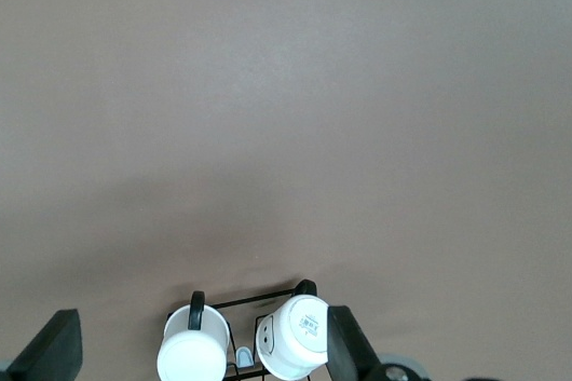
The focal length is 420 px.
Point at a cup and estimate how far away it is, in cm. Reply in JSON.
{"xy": [192, 355], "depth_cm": 51.7}
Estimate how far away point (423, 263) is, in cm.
66.6
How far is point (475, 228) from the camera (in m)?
0.660
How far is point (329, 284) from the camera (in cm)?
66.5
